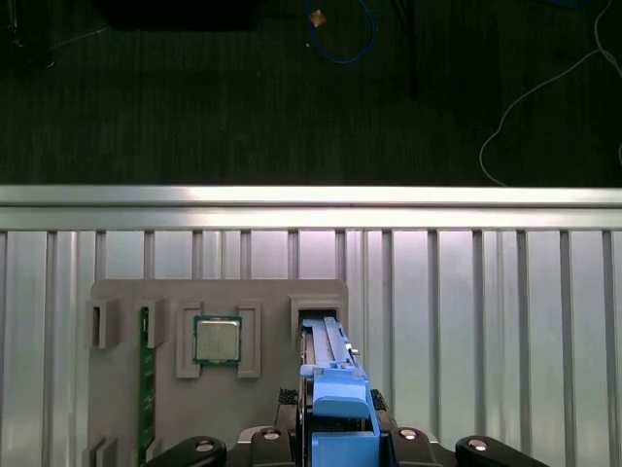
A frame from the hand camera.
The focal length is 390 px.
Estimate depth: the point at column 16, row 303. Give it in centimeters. Around 30.7 centimeters.
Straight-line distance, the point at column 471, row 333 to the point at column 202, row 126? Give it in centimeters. Around 101.5 centimeters.
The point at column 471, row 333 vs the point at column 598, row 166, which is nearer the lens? The point at column 471, row 333.
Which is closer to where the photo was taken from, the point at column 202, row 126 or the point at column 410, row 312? The point at column 410, row 312.
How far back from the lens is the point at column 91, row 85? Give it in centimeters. Around 112.2 centimeters.
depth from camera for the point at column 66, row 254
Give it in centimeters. Around 31.1 centimeters.
